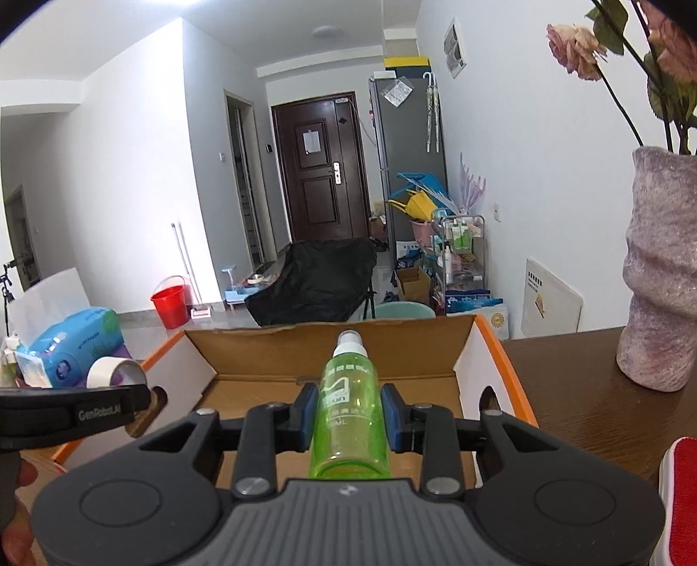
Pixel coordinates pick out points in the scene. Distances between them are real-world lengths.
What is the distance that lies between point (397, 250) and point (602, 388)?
259.1 centimetres

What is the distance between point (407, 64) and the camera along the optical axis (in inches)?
86.34

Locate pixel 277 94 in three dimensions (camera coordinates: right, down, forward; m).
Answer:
(-1.001, -3.061, 3.680)

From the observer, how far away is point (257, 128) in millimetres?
3455

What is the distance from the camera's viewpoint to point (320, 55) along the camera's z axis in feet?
10.58

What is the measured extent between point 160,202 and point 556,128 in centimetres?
275.6

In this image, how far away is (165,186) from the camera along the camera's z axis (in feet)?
7.32

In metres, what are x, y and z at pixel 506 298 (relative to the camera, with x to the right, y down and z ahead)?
(0.765, -0.079, 1.456)

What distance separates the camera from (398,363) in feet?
1.07

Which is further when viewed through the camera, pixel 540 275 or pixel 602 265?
pixel 540 275

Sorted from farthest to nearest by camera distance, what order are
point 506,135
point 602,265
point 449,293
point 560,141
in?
point 449,293, point 506,135, point 560,141, point 602,265

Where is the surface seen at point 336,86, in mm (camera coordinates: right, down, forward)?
(-184, -3073, 3591)

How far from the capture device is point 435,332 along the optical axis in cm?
30.7

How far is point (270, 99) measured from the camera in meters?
3.72

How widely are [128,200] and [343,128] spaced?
2.92 m

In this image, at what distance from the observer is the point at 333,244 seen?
155.8cm

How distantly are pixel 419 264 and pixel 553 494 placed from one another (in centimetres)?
245.4

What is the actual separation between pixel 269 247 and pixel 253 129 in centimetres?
152.8

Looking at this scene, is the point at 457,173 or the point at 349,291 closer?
the point at 349,291

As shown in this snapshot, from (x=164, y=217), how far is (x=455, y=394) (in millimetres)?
2792

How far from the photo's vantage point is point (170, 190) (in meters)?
2.24

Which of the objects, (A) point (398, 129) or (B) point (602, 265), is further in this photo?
(A) point (398, 129)

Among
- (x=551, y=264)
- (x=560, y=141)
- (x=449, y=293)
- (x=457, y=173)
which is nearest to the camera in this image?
(x=560, y=141)
